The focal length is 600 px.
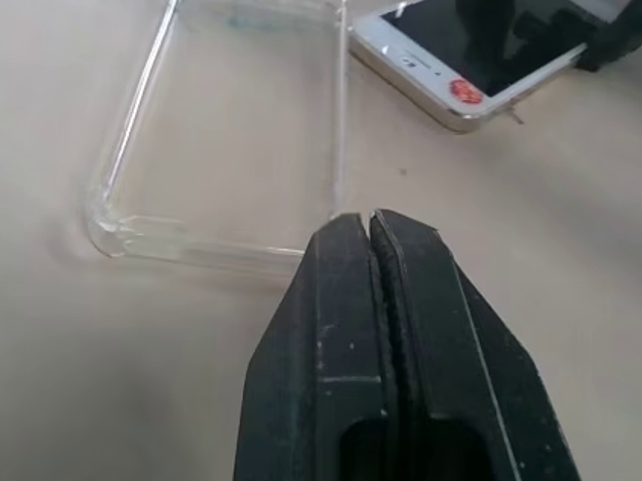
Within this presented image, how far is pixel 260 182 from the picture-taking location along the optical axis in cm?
14.7

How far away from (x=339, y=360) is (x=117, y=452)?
0.189 ft

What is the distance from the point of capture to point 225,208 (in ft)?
0.460

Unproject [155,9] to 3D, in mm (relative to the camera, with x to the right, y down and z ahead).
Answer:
(-51, -71, 180)

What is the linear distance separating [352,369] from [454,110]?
134mm

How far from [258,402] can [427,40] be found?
0.543ft

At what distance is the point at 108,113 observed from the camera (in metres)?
0.150

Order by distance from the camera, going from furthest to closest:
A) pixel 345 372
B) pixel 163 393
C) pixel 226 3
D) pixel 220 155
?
pixel 226 3 → pixel 220 155 → pixel 163 393 → pixel 345 372

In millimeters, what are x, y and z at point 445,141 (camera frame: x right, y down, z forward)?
(36, -29, 173)

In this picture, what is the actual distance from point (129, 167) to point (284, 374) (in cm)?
9.4

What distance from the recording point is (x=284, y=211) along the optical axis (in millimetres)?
144

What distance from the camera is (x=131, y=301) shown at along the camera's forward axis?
121 mm

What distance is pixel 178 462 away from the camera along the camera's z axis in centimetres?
10.3

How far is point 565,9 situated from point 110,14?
171mm

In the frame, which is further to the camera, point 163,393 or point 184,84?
point 184,84

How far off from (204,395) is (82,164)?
63 millimetres

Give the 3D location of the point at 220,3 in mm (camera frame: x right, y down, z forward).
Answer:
(-32, -77, 190)

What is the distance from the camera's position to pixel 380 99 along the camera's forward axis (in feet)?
0.591

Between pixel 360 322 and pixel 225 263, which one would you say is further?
pixel 225 263

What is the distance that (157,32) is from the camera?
0.571ft

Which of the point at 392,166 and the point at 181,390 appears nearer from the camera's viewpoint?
the point at 181,390

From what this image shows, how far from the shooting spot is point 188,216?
137 mm

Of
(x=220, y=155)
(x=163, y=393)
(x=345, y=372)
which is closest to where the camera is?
(x=345, y=372)
